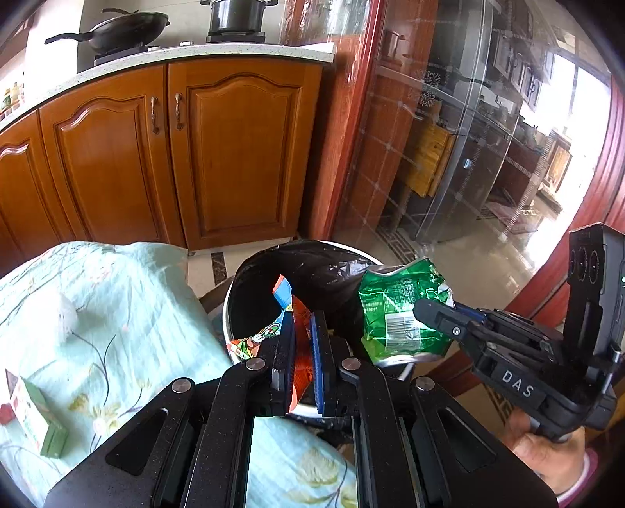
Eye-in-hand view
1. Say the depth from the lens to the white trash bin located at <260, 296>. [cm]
Approx. 26.0 centimeters
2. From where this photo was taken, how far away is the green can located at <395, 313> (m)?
Approx. 0.156 meters
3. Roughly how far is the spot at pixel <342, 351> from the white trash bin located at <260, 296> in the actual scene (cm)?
Approx. 18.3 centimeters
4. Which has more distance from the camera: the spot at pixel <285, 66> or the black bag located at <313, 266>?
The spot at pixel <285, 66>
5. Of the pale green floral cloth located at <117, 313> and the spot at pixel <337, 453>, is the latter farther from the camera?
No
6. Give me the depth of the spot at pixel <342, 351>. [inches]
Approx. 3.4 inches
